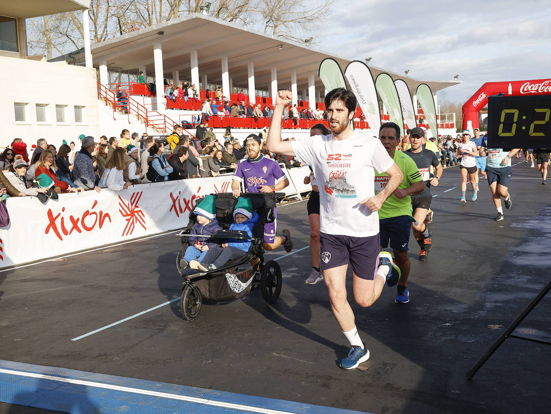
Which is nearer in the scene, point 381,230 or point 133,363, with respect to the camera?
point 133,363

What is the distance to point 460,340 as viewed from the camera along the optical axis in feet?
16.4

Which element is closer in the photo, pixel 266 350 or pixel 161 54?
pixel 266 350

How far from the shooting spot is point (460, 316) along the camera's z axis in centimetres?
571

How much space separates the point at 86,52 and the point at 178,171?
1274 cm

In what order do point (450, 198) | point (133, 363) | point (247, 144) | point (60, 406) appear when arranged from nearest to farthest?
point (60, 406), point (133, 363), point (247, 144), point (450, 198)

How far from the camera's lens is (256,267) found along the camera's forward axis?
6.61m

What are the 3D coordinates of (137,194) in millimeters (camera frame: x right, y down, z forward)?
(-3096, -279, 12152)

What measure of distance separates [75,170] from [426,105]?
23.1 metres

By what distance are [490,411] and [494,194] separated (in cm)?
975

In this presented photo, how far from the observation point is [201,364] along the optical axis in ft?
15.3

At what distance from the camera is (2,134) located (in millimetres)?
19791

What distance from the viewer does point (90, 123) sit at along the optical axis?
2361 centimetres

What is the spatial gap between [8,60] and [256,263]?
1742 centimetres

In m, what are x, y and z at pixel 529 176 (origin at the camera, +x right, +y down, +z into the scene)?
(11.70, -1.41, 25.30)

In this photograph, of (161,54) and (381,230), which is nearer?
(381,230)

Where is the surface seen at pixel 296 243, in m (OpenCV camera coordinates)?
(0.40, 0.70, 10.41)

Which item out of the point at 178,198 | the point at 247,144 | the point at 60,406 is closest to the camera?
the point at 60,406

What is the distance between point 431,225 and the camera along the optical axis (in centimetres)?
1223

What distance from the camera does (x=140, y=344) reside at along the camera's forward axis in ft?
17.2

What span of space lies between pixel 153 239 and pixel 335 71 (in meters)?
11.3

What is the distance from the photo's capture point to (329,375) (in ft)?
14.3

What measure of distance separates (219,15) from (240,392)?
46492mm
